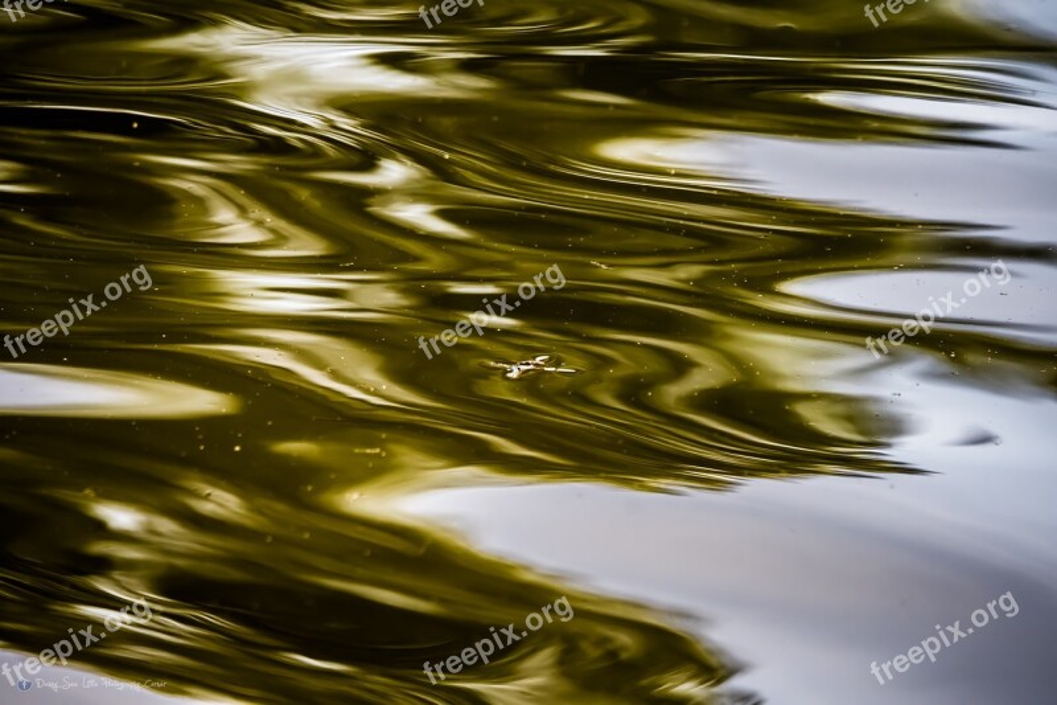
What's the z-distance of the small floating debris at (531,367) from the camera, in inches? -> 37.2 inches
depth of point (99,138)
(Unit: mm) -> 998 millimetres
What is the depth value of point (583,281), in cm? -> 96.6 centimetres
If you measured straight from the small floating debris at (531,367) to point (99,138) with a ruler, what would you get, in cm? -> 32.9 centimetres
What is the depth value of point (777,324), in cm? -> 95.7 centimetres
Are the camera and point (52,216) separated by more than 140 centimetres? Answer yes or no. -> No
